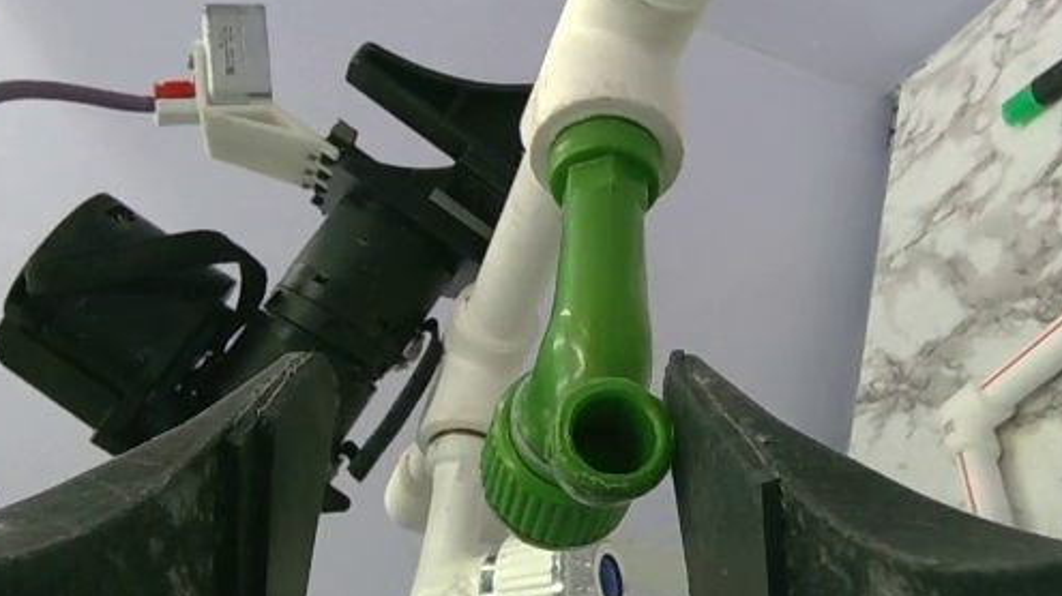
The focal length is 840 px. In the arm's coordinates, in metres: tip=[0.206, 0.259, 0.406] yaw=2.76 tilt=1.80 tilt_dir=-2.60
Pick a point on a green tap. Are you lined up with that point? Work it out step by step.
Green tap: pixel (580, 436)
Where the gripper would land if it went straight down: (562, 403)
Error right in the image: about -0.003 m
Error up in the image: about -0.006 m
Image right, in the arm's axes = (cos(yaw), sin(yaw)) = (cos(2.76), sin(2.76)) = (-0.928, 0.372)
Image up, in the arm's axes = (-sin(yaw), cos(yaw)) = (-0.372, -0.928)
Move = error right * image right + error up * image up = -0.003 * (-0.928, 0.372) + (-0.006) * (-0.372, -0.928) = (0.005, 0.004) m
New position = tip + move = (0.206, 0.259) + (0.005, 0.004) = (0.211, 0.263) m
Distance to move = sqrt(0.005^2 + 0.004^2) = 0.006 m
Lined up (within 0.02 m)? 0.006 < 0.02, so yes
